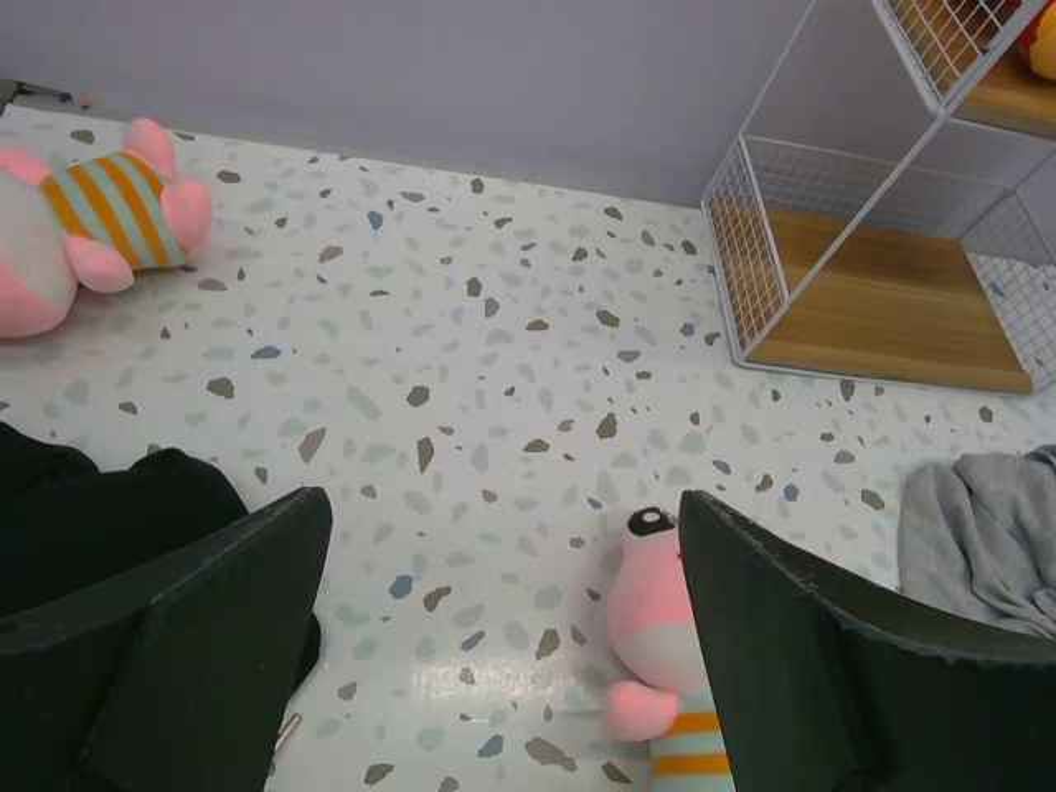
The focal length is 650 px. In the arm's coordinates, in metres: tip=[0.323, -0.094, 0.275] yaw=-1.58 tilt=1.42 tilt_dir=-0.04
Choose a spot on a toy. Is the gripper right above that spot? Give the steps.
Toy: at (89, 223)
Spot straight below the gripper: (428, 690)
Offset right in the image ≈ -0.238 m
Offset up in the image ≈ 0.250 m
Image right, in the arm's axes = (cos(yaw), sin(yaw)) = (cos(-1.58), sin(-1.58)) = (-0.009, -1.000)
Image up, in the arm's axes = (-sin(yaw), cos(yaw)) = (1.000, -0.009)
Move = offset right × image right + offset up × image up = -0.238 × (-0.009, -1.000) + 0.250 × (1.000, -0.009) = (0.252, 0.236) m
Target = tip + move = (0.323, -0.094) + (0.252, 0.236) = (0.575, 0.142) m
Distance to move = √(0.252² + 0.236²) = 0.345 m
Lined up (within 0.02 m)? 0.345 ≥ 0.02, so no
